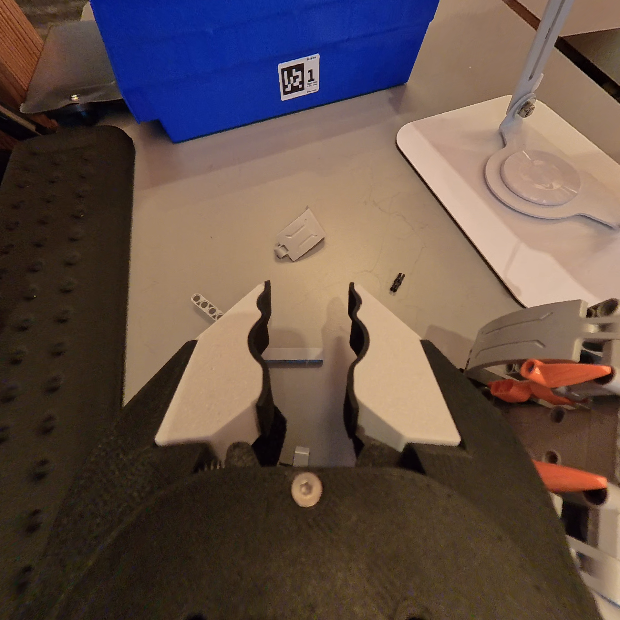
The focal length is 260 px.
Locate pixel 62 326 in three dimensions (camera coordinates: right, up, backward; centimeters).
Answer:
(-15.5, -1.0, -16.3)

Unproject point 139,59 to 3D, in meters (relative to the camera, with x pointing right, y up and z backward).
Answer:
(-0.126, 0.186, -0.193)

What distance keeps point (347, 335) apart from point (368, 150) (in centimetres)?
19.0

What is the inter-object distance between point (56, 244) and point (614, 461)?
12.01 inches

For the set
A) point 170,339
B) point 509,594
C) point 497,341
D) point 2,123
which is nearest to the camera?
point 509,594

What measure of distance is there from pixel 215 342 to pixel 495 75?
1.397ft

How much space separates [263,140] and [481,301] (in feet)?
0.812

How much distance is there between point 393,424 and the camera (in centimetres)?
6.5

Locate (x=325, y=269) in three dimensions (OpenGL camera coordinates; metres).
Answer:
(0.012, 0.031, -0.201)

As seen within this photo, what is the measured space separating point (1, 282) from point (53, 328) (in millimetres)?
57

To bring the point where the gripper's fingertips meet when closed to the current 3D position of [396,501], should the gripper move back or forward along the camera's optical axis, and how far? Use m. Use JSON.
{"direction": "back", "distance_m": 0.104}

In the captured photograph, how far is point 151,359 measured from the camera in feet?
0.575

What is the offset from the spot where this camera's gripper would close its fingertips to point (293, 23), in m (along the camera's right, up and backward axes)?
(-0.014, 0.213, -0.055)

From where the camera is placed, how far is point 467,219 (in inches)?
8.41

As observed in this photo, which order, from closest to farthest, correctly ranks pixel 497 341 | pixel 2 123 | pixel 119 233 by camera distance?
pixel 497 341 → pixel 119 233 → pixel 2 123

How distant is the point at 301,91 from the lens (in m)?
0.258

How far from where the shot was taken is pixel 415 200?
22.7 centimetres

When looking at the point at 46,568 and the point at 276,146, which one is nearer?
the point at 46,568

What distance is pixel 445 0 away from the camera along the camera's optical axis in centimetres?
36.9

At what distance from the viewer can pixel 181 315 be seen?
0.188 metres

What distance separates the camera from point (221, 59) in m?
0.211

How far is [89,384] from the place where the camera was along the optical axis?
0.153 m

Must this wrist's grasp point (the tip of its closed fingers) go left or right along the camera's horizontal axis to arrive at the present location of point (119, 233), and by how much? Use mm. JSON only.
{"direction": "left", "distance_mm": 150}

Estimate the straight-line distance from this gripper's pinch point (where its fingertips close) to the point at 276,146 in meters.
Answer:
0.183

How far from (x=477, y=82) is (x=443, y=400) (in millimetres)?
388

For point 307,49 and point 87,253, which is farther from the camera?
point 307,49

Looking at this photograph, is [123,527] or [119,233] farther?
[119,233]
